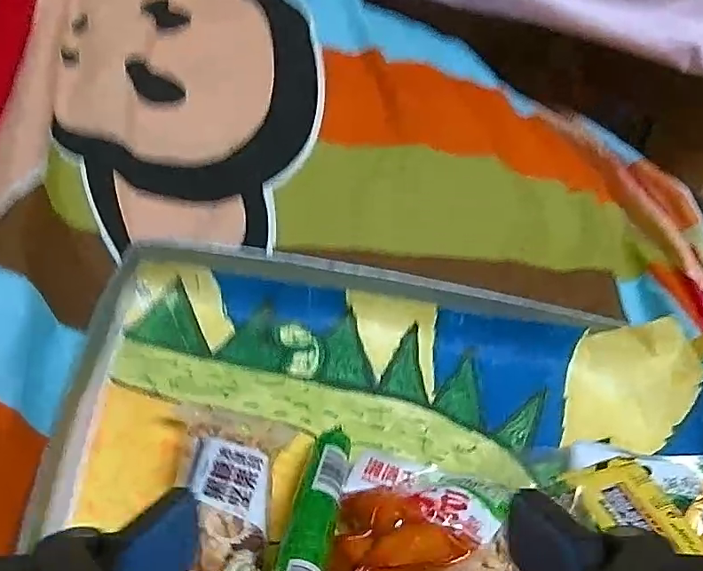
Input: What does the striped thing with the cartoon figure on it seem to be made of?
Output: fabric
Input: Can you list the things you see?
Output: I see a striped cloth with a cartoon figure, a decorated tray, several packaged snacks including a green tube-shaped packet, and a pale pinkish-lilac cloth.
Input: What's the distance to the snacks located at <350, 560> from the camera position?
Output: 23.0 centimeters
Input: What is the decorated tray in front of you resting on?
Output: a colourful striped cloth
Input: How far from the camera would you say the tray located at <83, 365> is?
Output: 27.3 centimeters
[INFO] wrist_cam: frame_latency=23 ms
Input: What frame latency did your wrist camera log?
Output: The logged frame latency was 23 ms.
